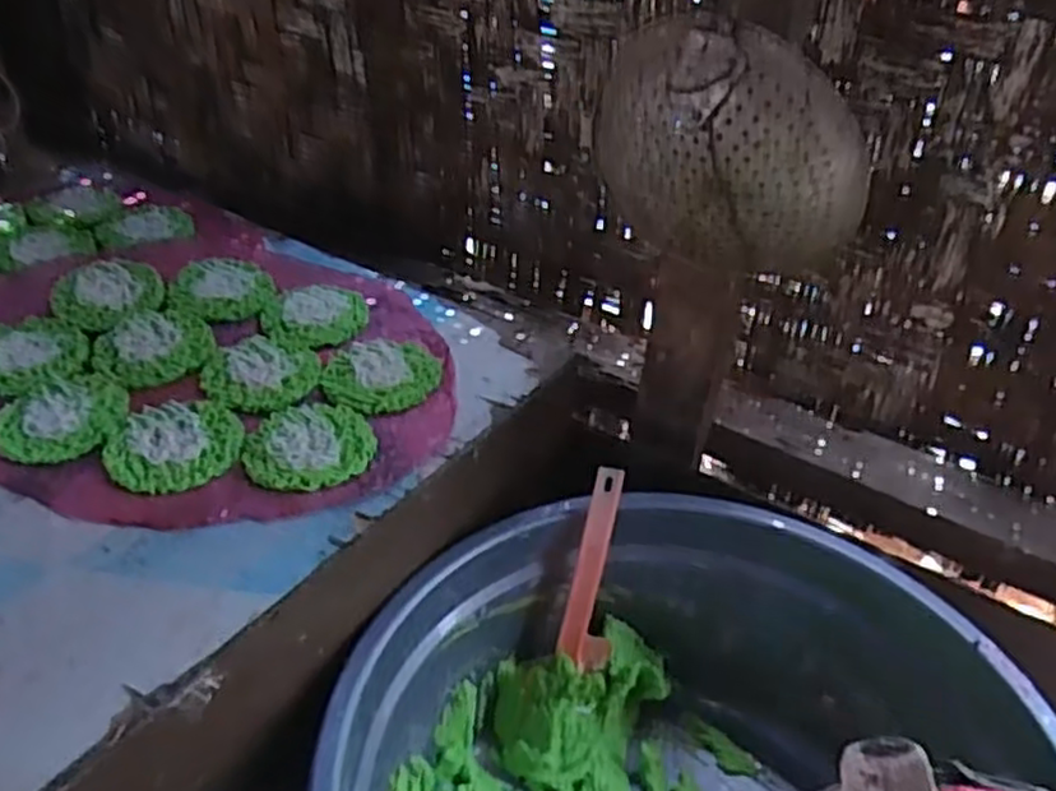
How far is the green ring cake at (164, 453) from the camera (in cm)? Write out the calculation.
Edges: (102, 463), (245, 430)
Actual size ~ 9.1 cm
Size in the image = sqrt((245 - 102)**2 + (463 - 430)**2) = 147 px
Focal length ~ 870 px
Depth = focal length * actual size / size in the image = 870 * 9.1 / 147 = 53.9 cm
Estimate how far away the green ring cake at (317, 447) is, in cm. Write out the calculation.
Edges: (241, 465), (374, 431)
Actual size ~ 8.7 cm
Size in the image = sqrt((374 - 241)**2 + (465 - 431)**2) = 137 px
Depth = focal length * actual size / size in the image = 870 * 8.7 / 137 = 55.2 cm
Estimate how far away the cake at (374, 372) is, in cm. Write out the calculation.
Edges: (319, 378), (442, 378)
Actual size ~ 8.7 cm
Size in the image = 442 - 319 = 123 px
Depth = focal length * actual size / size in the image = 870 * 8.7 / 123 = 61.5 cm
